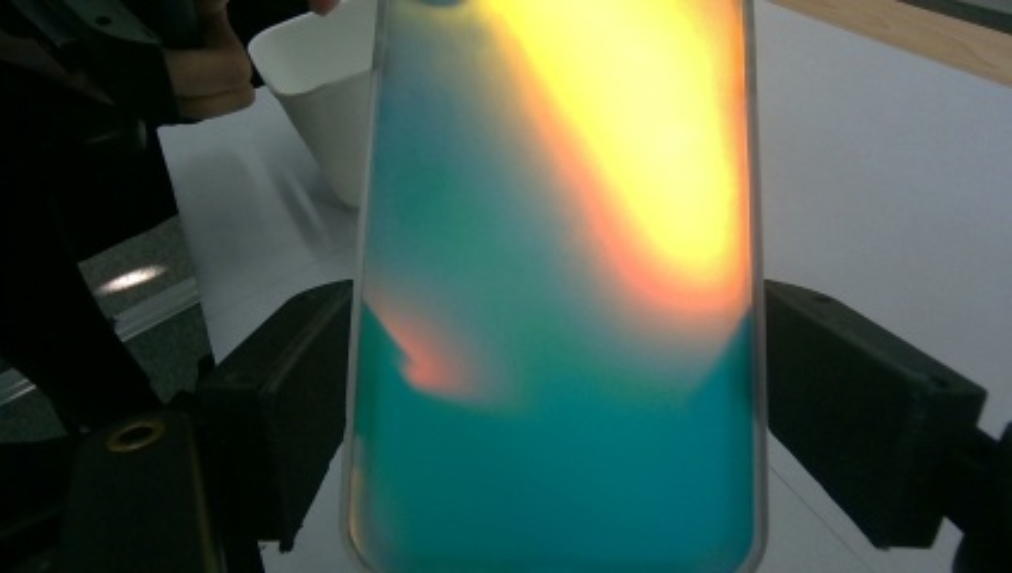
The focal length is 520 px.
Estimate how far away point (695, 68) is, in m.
0.09
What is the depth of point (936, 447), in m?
0.06
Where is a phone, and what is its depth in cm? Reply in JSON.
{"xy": [557, 426], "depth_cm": 8.0}
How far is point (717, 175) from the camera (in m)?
0.08
